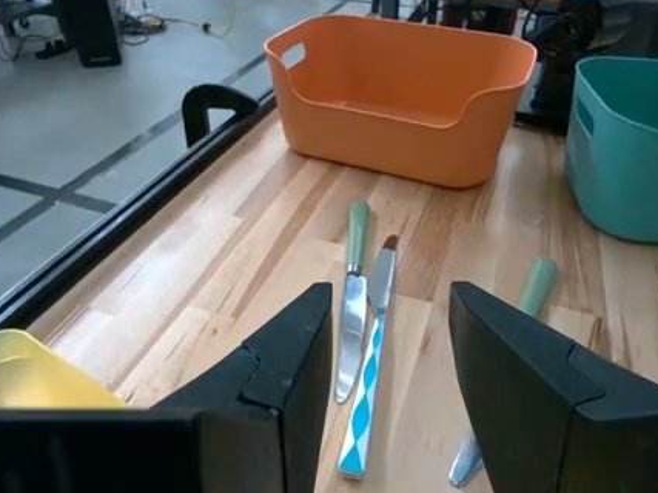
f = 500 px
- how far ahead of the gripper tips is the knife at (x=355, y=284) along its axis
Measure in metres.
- The knife at (x=355, y=284): 0.271 m.
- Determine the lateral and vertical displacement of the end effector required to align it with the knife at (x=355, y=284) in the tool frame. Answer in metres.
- Shift 0.007 m to the left and 0.134 m down.
